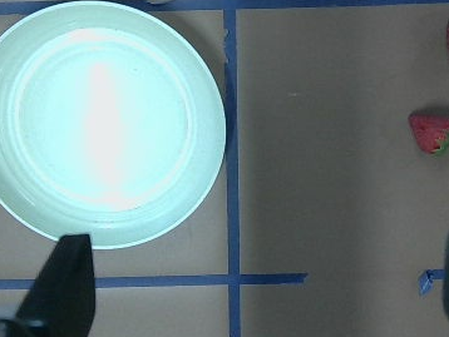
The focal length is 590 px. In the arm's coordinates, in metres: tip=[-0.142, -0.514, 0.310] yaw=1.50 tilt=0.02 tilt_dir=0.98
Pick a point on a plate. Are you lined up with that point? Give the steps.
Plate: pixel (97, 109)
Where the gripper would land: (242, 72)
Offset right in the picture: about -0.114 m
Offset up in the picture: about -0.027 m
Picture right, in the arm's axes = (cos(yaw), sin(yaw)) = (cos(1.50), sin(1.50)) = (0.071, 0.997)
Picture up, in the arm's axes = (-sin(yaw), cos(yaw)) = (-0.997, 0.071)
Move = offset right * picture right + offset up * picture up = -0.114 * (0.071, 0.997) + (-0.027) * (-0.997, 0.071) = (0.019, -0.116) m
Goal = tip + move = (-0.142, -0.514) + (0.019, -0.116) = (-0.123, -0.630) m
Length of the move = sqrt(0.019^2 + (-0.116)^2) = 0.118 m
Lined up (within 0.02 m)? 0.118 >= 0.02, so no
